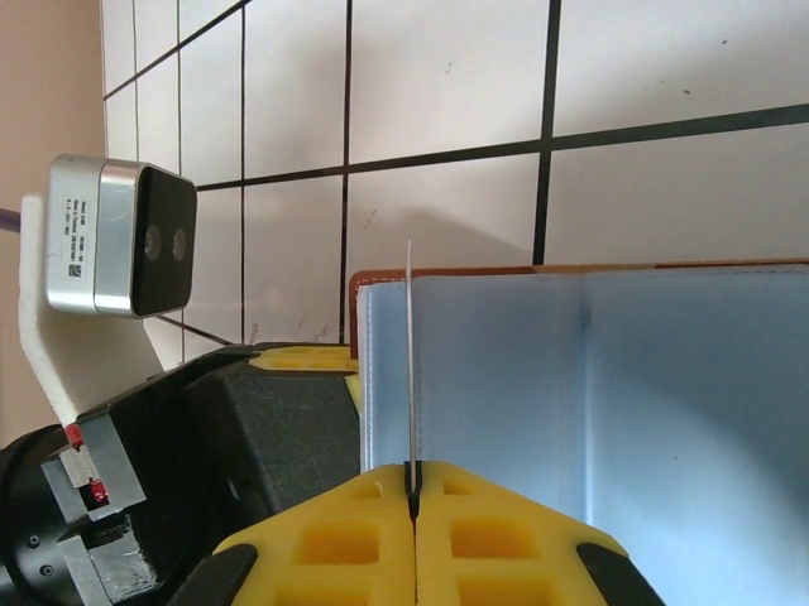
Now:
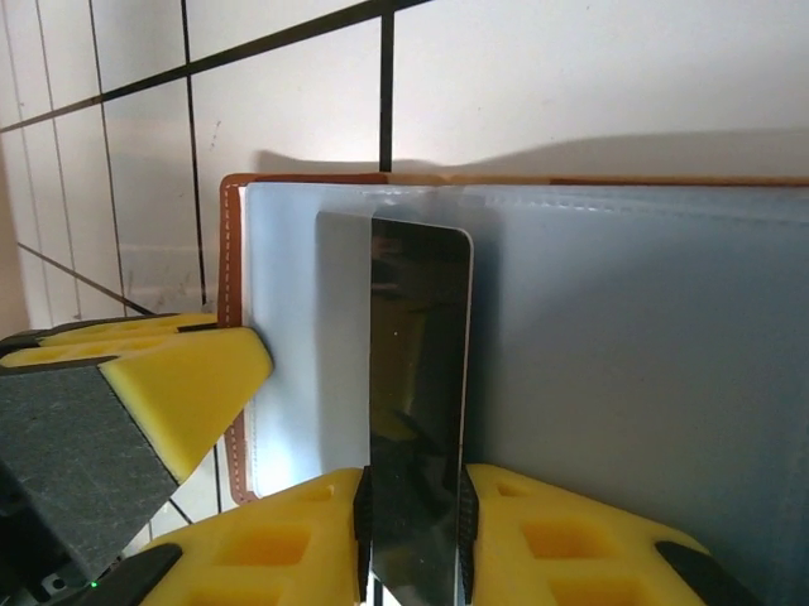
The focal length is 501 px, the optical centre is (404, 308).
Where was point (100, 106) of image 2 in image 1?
[240, 189]
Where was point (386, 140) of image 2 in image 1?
[539, 236]
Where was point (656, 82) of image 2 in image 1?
[757, 215]
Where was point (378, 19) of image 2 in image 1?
[537, 154]
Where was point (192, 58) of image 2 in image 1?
[351, 162]
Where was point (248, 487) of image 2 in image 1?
hidden
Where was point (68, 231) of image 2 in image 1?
hidden
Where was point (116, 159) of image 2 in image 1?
[253, 232]
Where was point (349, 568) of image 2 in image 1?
on the gripper
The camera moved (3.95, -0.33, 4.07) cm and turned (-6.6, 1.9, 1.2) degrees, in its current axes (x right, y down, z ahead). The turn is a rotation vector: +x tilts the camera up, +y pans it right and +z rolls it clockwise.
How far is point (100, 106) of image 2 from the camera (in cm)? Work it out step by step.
Match in image 1: (240, 189)
Lens distortion: small
With the camera's turn undone = (240, 189) rotated by (6.6, -1.9, -1.2) degrees = (212, 128)
Shift in x = 212 - 100 = 112 px
Pixels from centre = 212 - 404 = -192 px
Depth = (focal length * move right - pixels from centre * move ahead) / shift = (501 * 3.95 - (-192) * 4.07) / 112 = (1978.95 - (-781.44)) / 112 = 2760.39 / 112 = 24.6 cm
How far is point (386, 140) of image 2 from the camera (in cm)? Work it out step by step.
Match in image 1: (539, 236)
Lens distortion: small
With the camera's turn undone = (539, 236) rotated by (6.6, -1.9, -1.2) degrees = (522, 174)
Shift in x = 522 - 386 = 136 px
Pixels from centre = 522 - 404 = 118 px
Depth = (focal length * move right - pixels from centre * move ahead) / shift = (501 * 3.95 - 118 * 4.07) / 136 = (1978.95 - 480.26) / 136 = 1498.69 / 136 = 11.0 cm
